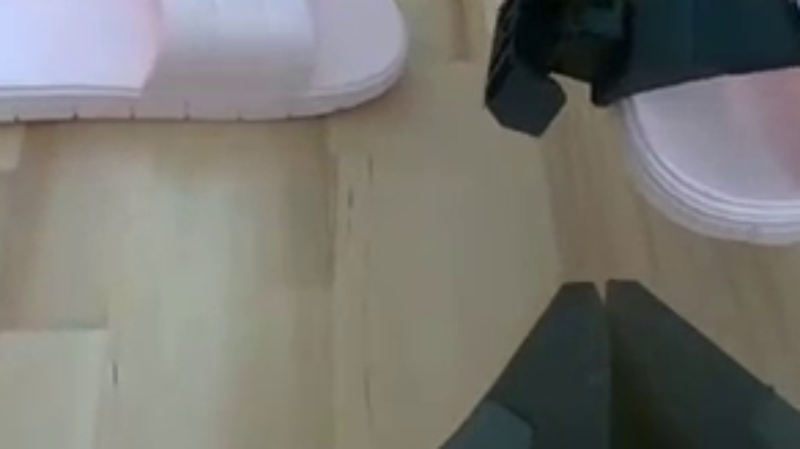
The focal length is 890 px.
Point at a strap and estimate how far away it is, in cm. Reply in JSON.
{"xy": [234, 6], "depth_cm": 41.1}
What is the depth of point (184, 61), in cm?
40.0
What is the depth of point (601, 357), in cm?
8.3
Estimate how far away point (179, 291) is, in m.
0.386
